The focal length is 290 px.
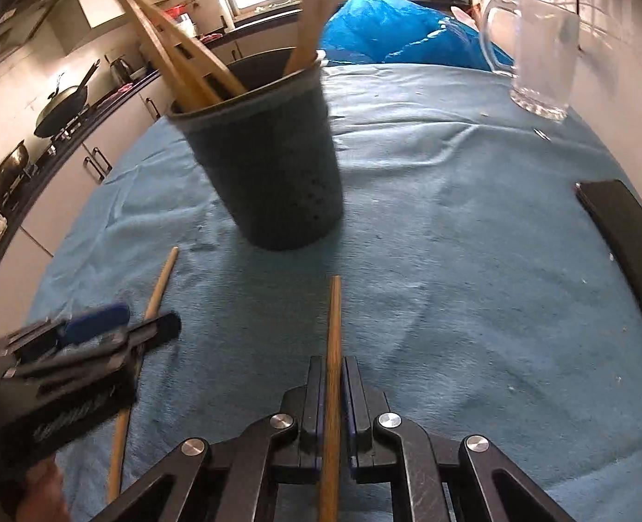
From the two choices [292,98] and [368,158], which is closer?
[292,98]

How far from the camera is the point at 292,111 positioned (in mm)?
107

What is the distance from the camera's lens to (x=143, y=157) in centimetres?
34.5

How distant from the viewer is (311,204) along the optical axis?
15.2cm

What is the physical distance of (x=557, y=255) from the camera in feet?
0.428

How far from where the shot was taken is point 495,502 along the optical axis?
3.7cm

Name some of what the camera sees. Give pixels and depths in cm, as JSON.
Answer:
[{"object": "table", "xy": [473, 270], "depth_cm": 13.8}]

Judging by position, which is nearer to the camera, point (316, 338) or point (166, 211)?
point (316, 338)

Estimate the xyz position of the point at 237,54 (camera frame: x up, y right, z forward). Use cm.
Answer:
(104.5, -41.6, 110.3)

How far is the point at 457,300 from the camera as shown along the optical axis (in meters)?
0.131

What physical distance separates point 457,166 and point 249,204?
15.2cm

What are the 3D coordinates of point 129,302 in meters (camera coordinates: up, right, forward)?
(-0.028, -0.149, 0.182)

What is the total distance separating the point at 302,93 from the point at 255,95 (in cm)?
2.1

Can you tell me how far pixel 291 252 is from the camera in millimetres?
172

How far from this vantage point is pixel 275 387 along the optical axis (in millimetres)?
126

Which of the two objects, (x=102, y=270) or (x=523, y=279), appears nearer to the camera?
(x=523, y=279)

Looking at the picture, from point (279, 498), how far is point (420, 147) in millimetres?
250
